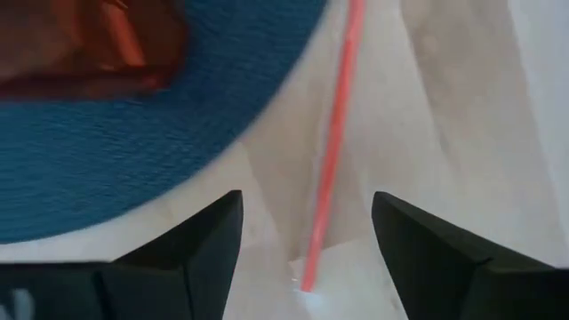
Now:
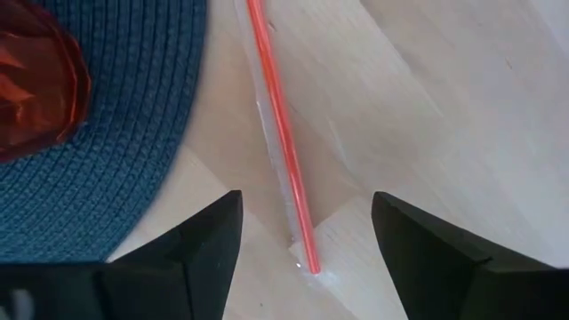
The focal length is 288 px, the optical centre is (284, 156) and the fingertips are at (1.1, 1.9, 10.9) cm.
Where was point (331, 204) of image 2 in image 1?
[345, 235]
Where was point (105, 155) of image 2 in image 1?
[166, 123]
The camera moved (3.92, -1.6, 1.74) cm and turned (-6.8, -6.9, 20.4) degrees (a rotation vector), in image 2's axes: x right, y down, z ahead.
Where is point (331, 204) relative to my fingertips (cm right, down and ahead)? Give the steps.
Match in image 1: (345, 235)
Lens distortion: small
Corrected for the turn = (345, 235) rotated by (6.8, 6.9, -20.4) degrees = (398, 170)
Disparity in x = 398 - 331 = 67 px
Pixels from centre = 398 - 284 = 114 px
Depth = (focal length * move right - pixels from centre * move ahead) / disparity = (288 * 3.92 - 114 * 1.74) / 67 = (1128.96 - 198.36) / 67 = 930.6 / 67 = 13.9 cm
Right of the camera = (x - centre x) * depth / focal length = (331 - 284) * 13.9 / 288 = 2.3 cm
Down from the camera = (y - centre y) * depth / focal length = (204 - 156) * 13.9 / 288 = 2.3 cm
Offset = (right, down, depth) - fingertips = (2.3, 2.3, 13.9) - (1.1, 1.9, 10.9) = (1.2, 0.4, 3.0) cm
Would closing now pinch that exact spot? no
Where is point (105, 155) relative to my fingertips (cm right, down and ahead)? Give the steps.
Match in image 1: (166, 123)
Lens distortion: small
Corrected for the turn = (166, 123) rotated by (6.8, 6.9, -20.4) degrees = (193, 127)
Disparity in x = 193 - 105 = 88 px
Pixels from centre = 193 - 284 = -91 px
Depth = (focal length * move right - pixels from centre * move ahead) / disparity = (288 * 3.92 - (-91) * 1.74) / 88 = (1128.96 - (-158.34)) / 88 = 1287.3 / 88 = 14.6 cm
Right of the camera = (x - centre x) * depth / focal length = (105 - 284) * 14.6 / 288 = -9.1 cm
Down from the camera = (y - centre y) * depth / focal length = (155 - 156) * 14.6 / 288 = -0.1 cm
Offset = (right, down, depth) - fingertips = (-9.1, -0.1, 14.6) - (1.1, 1.9, 10.9) = (-10.2, -2.0, 3.7) cm
Would closing now pinch that exact spot? no
